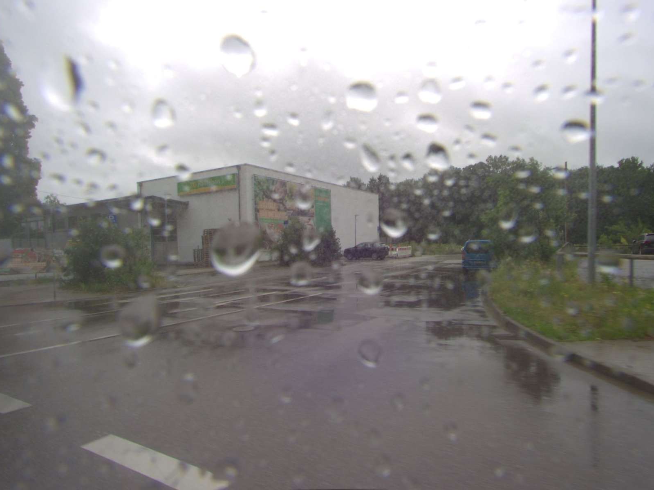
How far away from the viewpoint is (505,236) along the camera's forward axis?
17.0 metres

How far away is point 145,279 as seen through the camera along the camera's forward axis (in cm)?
1689

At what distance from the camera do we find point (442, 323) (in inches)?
316

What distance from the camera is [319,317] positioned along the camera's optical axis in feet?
29.4

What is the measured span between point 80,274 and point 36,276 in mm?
4435

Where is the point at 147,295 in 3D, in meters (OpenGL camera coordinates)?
(-6.21, -1.68, -14.07)

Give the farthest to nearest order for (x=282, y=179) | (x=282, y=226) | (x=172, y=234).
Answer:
(x=172, y=234) → (x=282, y=179) → (x=282, y=226)

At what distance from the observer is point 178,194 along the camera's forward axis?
3819 centimetres

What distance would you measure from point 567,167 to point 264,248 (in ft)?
86.4

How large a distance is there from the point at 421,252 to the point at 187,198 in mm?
27095

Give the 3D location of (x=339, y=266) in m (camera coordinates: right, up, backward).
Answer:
(0.86, -1.42, -28.29)

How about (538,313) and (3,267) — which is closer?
(538,313)

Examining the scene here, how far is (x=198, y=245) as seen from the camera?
121 ft

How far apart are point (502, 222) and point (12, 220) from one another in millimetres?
23152

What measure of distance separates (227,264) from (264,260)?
16.4 feet

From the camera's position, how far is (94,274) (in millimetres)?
18677

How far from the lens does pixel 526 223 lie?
17188 mm

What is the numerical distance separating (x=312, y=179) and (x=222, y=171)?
386 inches

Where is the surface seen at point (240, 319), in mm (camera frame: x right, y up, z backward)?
(-1893, -1551, -8777)

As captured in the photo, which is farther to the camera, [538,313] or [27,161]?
[27,161]

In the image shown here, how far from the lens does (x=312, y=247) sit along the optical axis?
97.2ft

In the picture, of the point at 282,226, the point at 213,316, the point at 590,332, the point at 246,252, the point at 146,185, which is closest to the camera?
the point at 590,332

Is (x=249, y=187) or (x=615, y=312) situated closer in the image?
(x=615, y=312)
